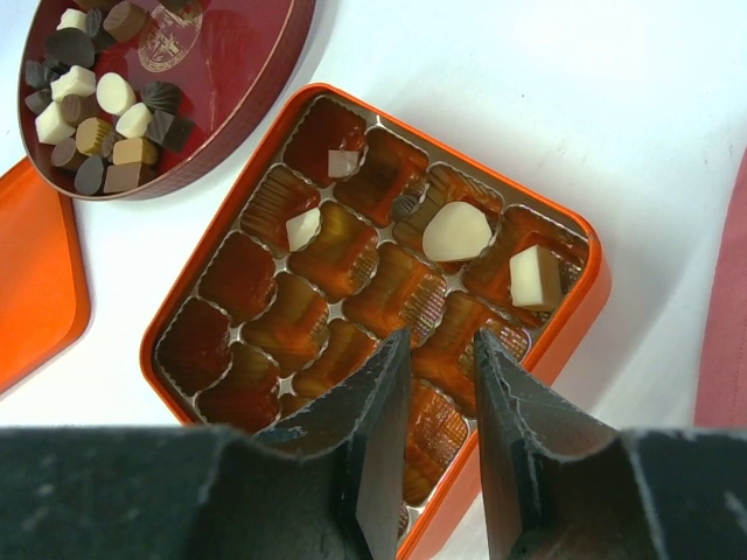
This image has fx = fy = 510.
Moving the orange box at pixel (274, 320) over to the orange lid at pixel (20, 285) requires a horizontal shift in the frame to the left.
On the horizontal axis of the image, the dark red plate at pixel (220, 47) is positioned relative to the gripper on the left.
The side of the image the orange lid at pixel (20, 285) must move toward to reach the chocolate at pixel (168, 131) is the right.
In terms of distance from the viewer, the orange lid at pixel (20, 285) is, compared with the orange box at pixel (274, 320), farther.
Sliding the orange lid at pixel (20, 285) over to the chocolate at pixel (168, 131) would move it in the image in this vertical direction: up.
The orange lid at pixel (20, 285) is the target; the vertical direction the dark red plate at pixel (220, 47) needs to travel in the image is down.
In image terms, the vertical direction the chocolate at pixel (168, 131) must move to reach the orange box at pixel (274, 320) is down.
